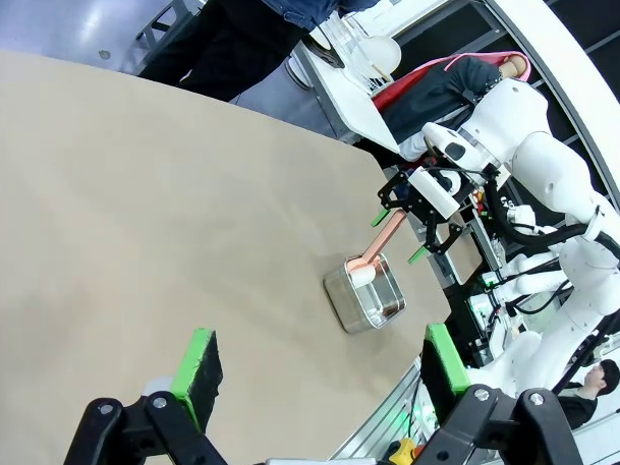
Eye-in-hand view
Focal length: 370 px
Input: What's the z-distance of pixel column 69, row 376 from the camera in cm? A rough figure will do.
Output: 24
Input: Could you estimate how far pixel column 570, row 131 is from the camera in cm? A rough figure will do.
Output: 367
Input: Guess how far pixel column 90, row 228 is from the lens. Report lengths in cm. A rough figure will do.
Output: 33
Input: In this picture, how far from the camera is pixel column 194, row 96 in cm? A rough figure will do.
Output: 58
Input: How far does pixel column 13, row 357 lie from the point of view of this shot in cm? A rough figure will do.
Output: 21
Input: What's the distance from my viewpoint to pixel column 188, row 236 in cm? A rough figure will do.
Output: 43
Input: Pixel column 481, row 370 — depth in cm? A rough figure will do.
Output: 92
